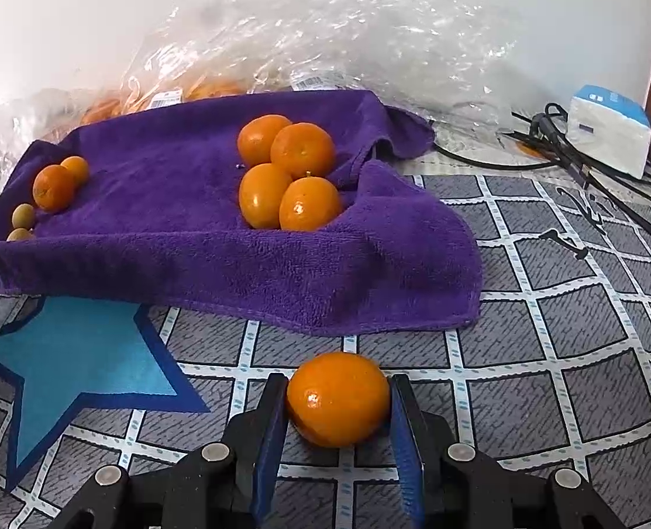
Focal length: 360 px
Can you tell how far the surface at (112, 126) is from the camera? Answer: 31.1 cm.
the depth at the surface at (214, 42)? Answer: 35.6 cm.
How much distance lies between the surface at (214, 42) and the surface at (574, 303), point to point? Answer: 43.4 cm.
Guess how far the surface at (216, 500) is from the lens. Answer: 6.2 cm.
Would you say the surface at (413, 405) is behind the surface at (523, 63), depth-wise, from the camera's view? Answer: No.
